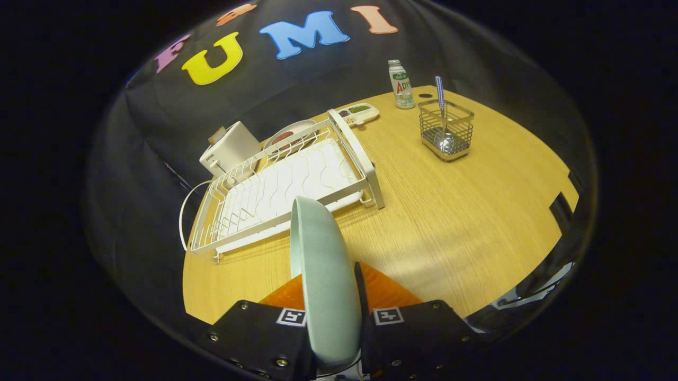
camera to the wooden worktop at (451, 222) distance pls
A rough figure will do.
approx. 209 mm
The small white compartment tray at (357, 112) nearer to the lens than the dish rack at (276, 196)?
no
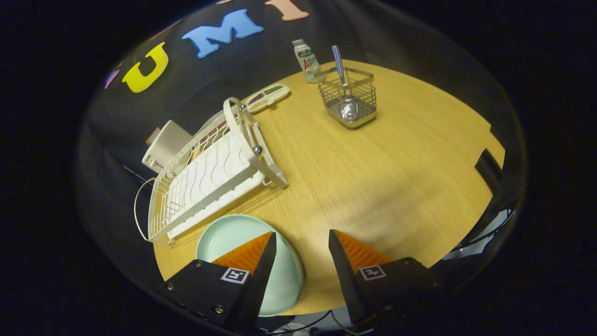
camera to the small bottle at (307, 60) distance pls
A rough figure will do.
approx. 338 mm
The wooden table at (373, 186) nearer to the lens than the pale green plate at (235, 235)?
yes
